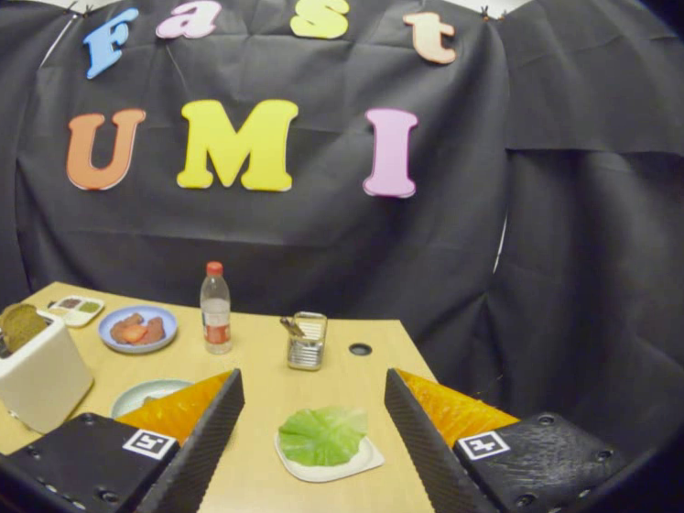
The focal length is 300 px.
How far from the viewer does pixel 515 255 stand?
2.616 ft

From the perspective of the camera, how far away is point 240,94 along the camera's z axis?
0.692m

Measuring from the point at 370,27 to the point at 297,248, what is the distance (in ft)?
2.861

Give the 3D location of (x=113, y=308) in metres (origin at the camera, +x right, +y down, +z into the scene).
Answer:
(-0.629, 0.176, 0.624)

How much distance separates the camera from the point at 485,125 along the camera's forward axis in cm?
77.0

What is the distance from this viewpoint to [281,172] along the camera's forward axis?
0.808m

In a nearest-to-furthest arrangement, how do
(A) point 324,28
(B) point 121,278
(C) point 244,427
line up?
1. (C) point 244,427
2. (A) point 324,28
3. (B) point 121,278

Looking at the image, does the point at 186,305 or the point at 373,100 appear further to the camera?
the point at 186,305

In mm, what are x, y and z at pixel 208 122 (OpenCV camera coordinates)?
(-388, -451, 717)

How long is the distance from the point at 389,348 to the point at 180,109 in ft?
3.173

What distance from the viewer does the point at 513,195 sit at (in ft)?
2.640

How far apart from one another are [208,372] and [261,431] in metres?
0.197

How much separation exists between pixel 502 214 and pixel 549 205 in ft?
0.659

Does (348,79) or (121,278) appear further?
(121,278)

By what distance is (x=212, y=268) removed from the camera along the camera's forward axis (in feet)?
1.727

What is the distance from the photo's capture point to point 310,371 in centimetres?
57.7

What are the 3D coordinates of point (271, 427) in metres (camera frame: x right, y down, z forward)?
(-0.110, 0.330, 0.403)

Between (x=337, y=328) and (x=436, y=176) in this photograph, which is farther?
(x=436, y=176)

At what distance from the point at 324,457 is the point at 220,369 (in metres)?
0.307

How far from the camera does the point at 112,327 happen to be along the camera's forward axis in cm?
53.3

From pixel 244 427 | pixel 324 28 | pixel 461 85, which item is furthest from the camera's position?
pixel 461 85

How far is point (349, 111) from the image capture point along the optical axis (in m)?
0.762

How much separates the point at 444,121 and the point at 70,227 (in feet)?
4.300
